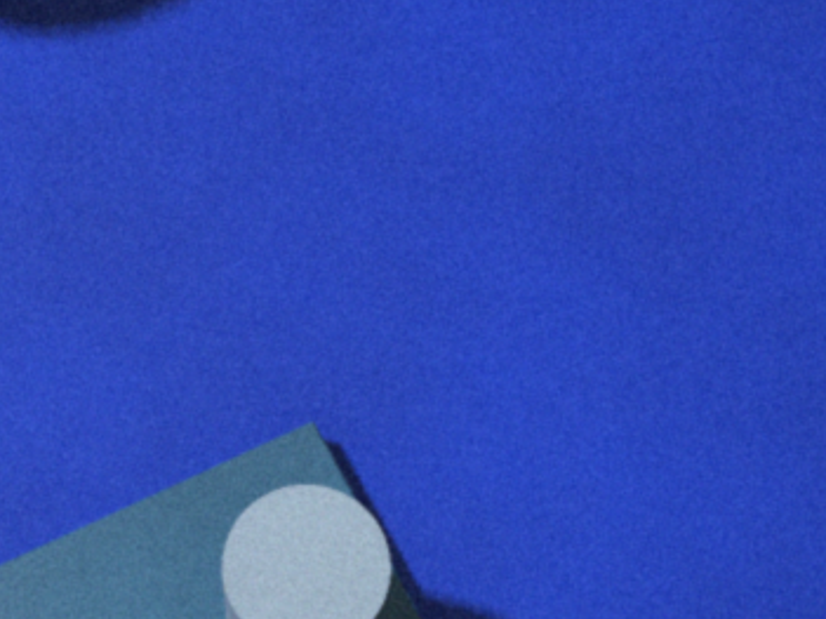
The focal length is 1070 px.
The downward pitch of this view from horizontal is 60°.
